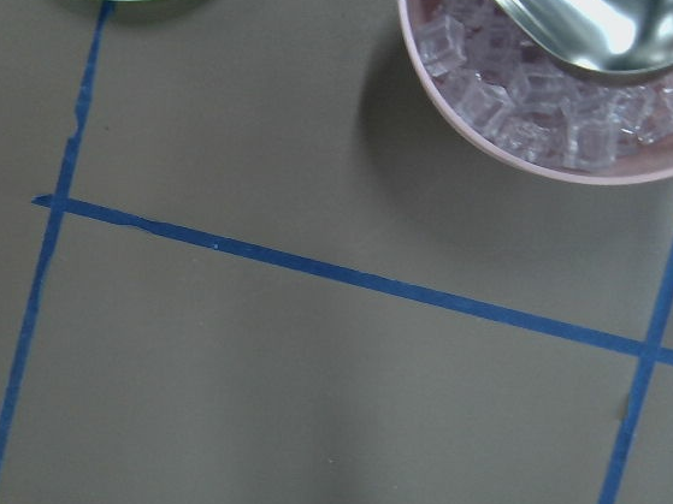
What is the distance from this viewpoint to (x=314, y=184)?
36.7 cm

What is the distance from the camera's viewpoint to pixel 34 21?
374 mm

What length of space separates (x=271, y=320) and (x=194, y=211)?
90mm

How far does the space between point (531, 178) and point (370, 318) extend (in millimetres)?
137

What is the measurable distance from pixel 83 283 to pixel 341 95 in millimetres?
215

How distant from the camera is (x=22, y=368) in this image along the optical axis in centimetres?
37.8

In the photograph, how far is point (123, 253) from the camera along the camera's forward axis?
0.374m

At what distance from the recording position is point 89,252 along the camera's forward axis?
1.231ft

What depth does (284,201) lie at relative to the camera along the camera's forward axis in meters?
0.368

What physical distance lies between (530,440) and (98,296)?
30.3 cm

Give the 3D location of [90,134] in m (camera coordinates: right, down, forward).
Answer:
(-0.167, -0.080, 0.373)

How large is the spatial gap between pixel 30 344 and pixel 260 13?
274mm

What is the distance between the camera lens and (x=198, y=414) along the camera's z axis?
37.5 cm

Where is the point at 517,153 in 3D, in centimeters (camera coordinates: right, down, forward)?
(10.0, -5.4, 31.0)

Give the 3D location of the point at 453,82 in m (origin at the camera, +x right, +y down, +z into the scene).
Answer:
(0.066, -0.096, 0.315)

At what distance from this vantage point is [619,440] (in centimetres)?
36.2

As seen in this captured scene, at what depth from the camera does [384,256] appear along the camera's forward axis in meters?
0.366

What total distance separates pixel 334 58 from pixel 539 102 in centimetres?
13.4
